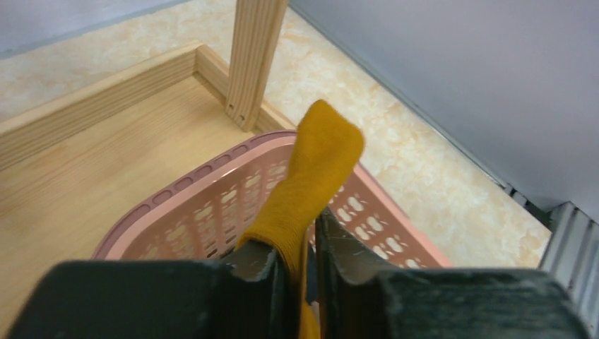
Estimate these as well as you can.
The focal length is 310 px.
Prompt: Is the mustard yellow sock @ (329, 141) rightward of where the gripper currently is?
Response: Yes

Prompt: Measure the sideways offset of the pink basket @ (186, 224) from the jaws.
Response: Just about 3.2 in to the left.

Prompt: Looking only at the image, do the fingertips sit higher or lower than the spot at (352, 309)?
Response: In the image, the fingertips appear higher than the spot at (352, 309).

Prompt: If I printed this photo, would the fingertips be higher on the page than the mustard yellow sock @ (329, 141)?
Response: No.

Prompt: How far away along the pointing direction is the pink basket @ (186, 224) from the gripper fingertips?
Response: The pink basket @ (186, 224) is 0.9 in ahead.

